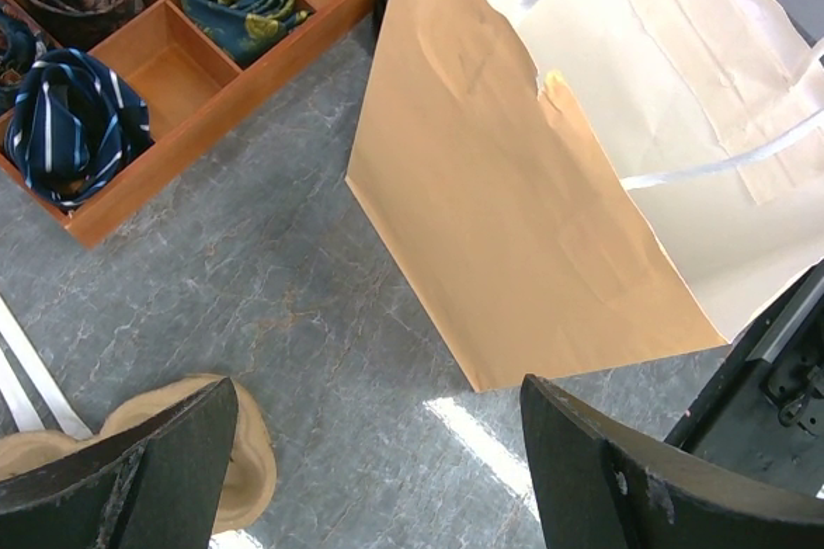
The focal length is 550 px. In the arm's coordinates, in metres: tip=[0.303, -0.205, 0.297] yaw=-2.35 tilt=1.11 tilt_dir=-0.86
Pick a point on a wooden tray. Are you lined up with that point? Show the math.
Wooden tray: at (195, 90)
Spot straight below the gripper: (323, 429)
Gap right in the image ≈ -0.111 m
Gap up in the image ≈ 0.274 m
Image right, in the arm's axes = (cos(yaw), sin(yaw)) = (cos(-2.35), sin(-2.35)) = (-0.703, -0.711)
Image up, in the arm's axes = (-sin(yaw), cos(yaw)) = (0.711, -0.703)
Move = gap right * image right + gap up * image up = -0.111 * (-0.703, -0.711) + 0.274 * (0.711, -0.703) = (0.273, -0.114) m
New position = tip + move = (0.303, -0.205) + (0.273, -0.114) = (0.576, -0.319) m
Distance to move = sqrt(0.273^2 + (-0.114)^2) = 0.296 m
Lined up (within 0.02 m)? 0.296 >= 0.02, so no
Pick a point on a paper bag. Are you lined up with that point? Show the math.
Paper bag: at (482, 174)
Spot straight below the gripper: (323, 429)
Gap right in the image ≈ 0.066 m
Gap up in the image ≈ 0.116 m
Image right, in the arm's axes = (cos(yaw), sin(yaw)) = (cos(-2.35), sin(-2.35)) = (-0.703, -0.711)
Image up, in the arm's axes = (-sin(yaw), cos(yaw)) = (0.711, -0.703)
Move = gap right * image right + gap up * image up = 0.066 * (-0.703, -0.711) + 0.116 * (0.711, -0.703) = (0.036, -0.128) m
New position = tip + move = (0.303, -0.205) + (0.036, -0.128) = (0.339, -0.333) m
Distance to move = sqrt(0.036^2 + (-0.128)^2) = 0.133 m
Lined up (within 0.02 m)? 0.133 >= 0.02, so no
